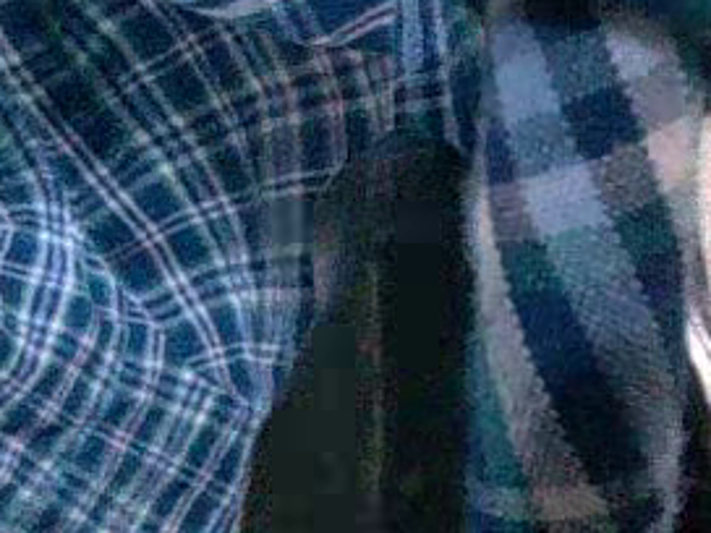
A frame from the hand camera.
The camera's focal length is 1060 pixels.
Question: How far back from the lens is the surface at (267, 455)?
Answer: 67mm.

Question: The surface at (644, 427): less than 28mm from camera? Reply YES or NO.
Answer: NO

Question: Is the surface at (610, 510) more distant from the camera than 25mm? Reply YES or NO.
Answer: YES

